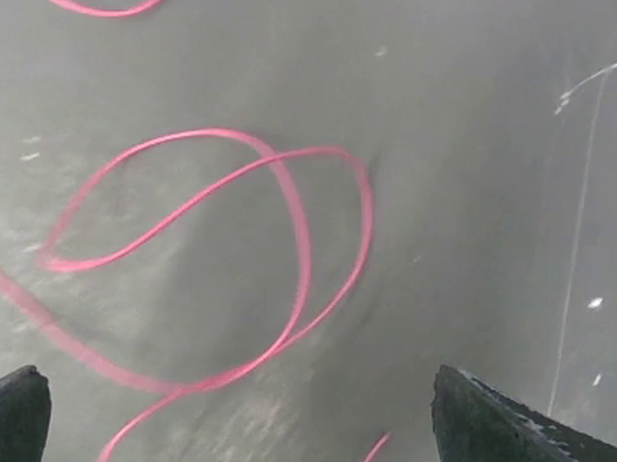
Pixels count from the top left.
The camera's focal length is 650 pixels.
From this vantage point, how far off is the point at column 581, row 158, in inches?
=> 6.8
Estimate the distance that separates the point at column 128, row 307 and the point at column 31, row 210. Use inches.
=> 1.7
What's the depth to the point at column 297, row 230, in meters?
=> 0.184
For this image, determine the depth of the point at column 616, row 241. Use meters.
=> 0.173
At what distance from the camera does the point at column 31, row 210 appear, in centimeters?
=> 19.5
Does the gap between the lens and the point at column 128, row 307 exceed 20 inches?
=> Nope
